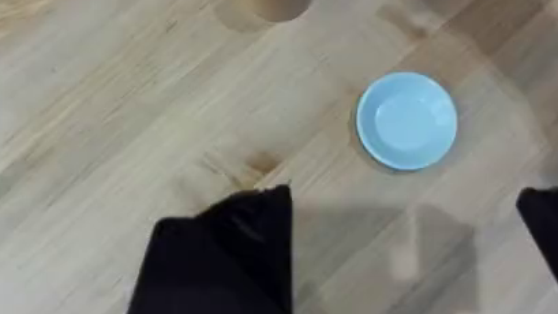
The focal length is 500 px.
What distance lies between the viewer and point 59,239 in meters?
0.383

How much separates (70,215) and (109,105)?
9.1 cm

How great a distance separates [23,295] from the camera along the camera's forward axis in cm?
37.6

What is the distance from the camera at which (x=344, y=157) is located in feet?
1.290

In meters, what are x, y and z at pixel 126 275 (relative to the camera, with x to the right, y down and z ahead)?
(-0.115, 0.089, 0.378)

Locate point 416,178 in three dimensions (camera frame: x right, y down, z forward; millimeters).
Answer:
(109, 17, 389)

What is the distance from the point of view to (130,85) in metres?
0.406

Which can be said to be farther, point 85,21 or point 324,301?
point 85,21

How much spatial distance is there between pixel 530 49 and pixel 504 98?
0.049 meters

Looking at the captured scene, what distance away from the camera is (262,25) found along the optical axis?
1.362 ft

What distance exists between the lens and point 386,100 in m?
0.397

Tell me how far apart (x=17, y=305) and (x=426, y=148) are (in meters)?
0.332

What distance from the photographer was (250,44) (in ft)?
1.352

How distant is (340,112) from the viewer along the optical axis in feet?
1.313

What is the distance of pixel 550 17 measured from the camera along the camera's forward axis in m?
0.414

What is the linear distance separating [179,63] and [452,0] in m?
0.235

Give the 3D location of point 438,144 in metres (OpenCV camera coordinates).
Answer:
(0.125, -0.010, 0.386)

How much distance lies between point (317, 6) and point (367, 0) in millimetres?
43

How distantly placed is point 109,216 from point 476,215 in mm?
285

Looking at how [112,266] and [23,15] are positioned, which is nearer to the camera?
[112,266]

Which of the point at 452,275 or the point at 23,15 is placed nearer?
the point at 452,275
